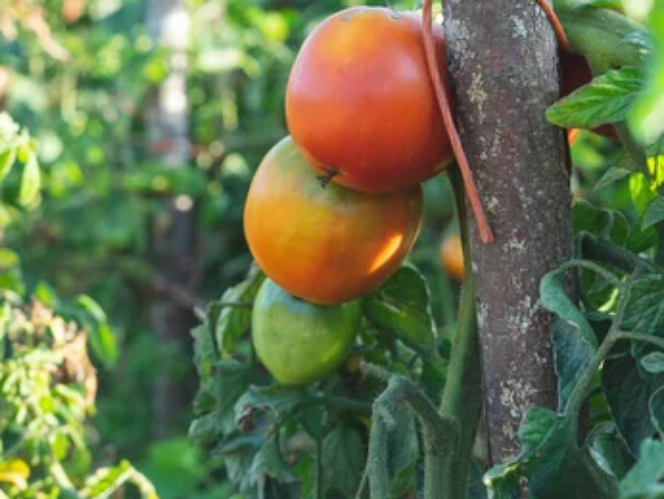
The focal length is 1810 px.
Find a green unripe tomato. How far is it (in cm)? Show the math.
Position in the image: (302, 334)
Edge pixels: (252, 327), (352, 342)
Apparent size = √((352 - 252)² + (342 - 327)²) = 101 px
Physical size ≈ 4.4 cm
Depth = focal length × physical size / apparent size = 1810 × 4.4 / 101 = 78.9 cm
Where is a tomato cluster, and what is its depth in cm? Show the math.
Position in the image: (348, 183)
Edge pixels: (279, 379), (409, 14)
Apparent size = √((409 - 279)² + (379 - 14)²) = 387 px
Physical size ≈ 15.7 cm
Depth = focal length × physical size / apparent size = 1810 × 15.7 / 387 = 73.4 cm
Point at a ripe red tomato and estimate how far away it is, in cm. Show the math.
Position in the image: (367, 100)
Edge pixels: (342, 12), (394, 189)
Apparent size = √((394 - 342)² + (189 - 12)²) = 184 px
Physical size ≈ 7.1 cm
Depth = focal length × physical size / apparent size = 1810 × 7.1 / 184 = 69.8 cm
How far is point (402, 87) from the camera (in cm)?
69.9
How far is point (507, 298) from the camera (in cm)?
69.4
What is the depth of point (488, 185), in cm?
69.5
